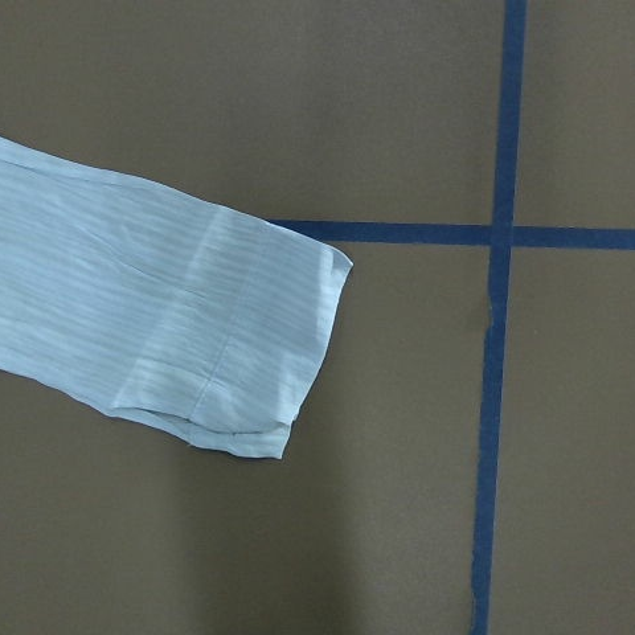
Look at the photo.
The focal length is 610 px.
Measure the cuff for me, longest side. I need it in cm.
Roughly 11.9 cm
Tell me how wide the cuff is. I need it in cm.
Roughly 5.0 cm
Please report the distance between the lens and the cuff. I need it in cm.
Roughly 31.8 cm
